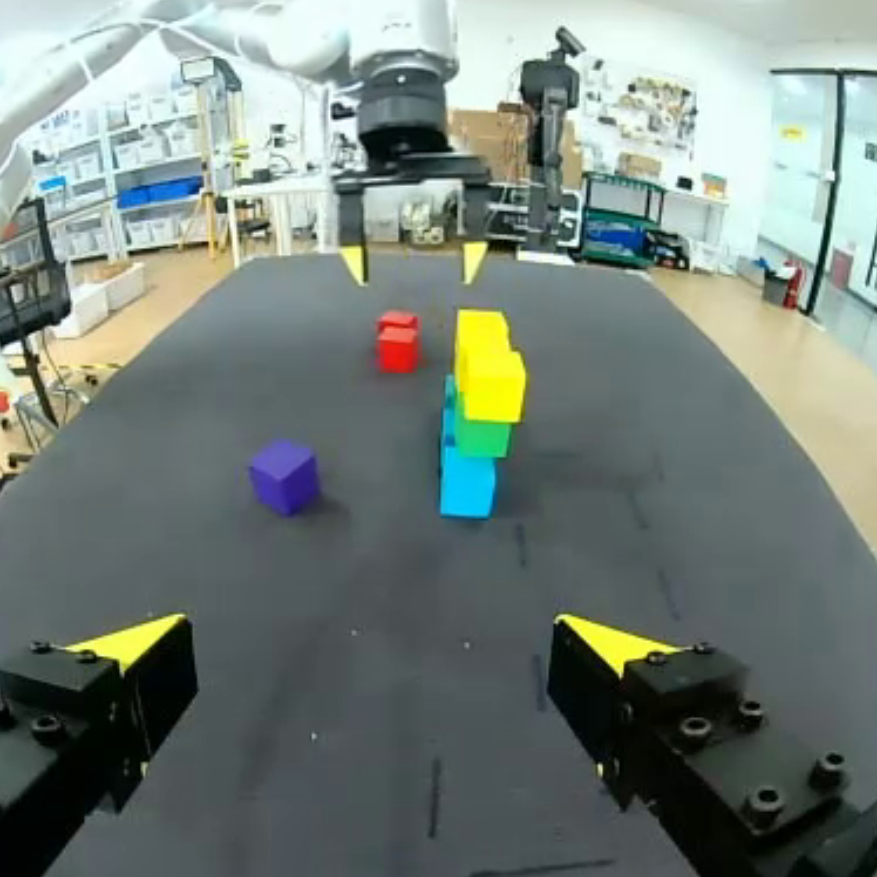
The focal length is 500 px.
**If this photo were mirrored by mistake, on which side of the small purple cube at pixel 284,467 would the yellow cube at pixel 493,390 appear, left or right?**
Left.

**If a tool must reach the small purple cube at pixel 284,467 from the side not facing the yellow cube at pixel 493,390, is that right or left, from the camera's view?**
Left.

